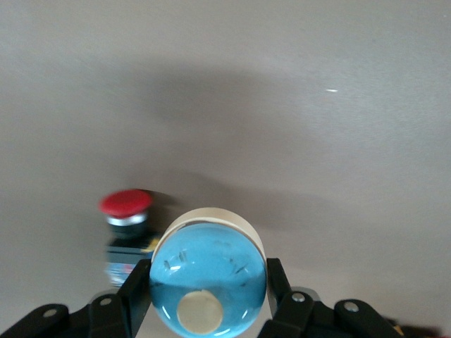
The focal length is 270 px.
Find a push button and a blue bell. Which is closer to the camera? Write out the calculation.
Push button: pixel (126, 206), depth ~ 21.0 cm
Blue bell: pixel (208, 278), depth ~ 12.0 cm
Compare the depths: 12.0 < 21.0
Closer: blue bell
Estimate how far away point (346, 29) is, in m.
0.18
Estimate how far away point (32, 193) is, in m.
0.25
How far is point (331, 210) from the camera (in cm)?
21.6
